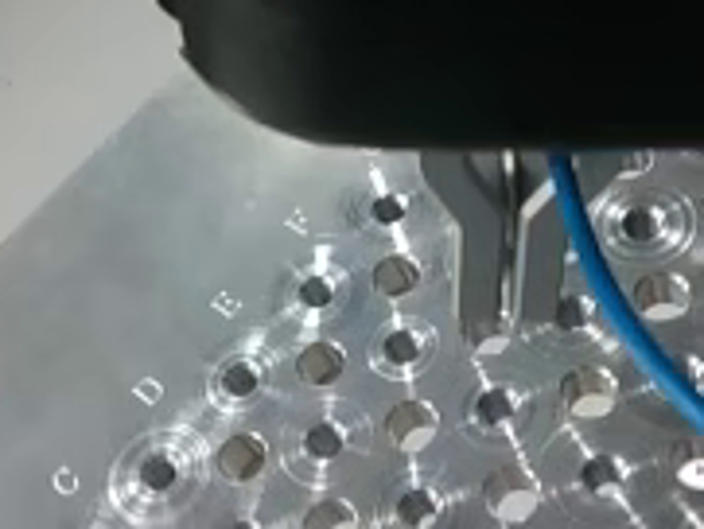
> How far does the camera sit from the spot at column 36, row 17 (millimetres)?
1330
> How far does the camera sit from the spot at column 1, row 215 (millimetres)?
1188
> How far does the camera sit from the spot at column 289, row 383 (millimetres)?
198
> How far does the camera sit from the spot at column 624, row 176 (millimetres)?
201
> How far does the camera sit from the spot at column 75, row 293 (millimetres)?
220
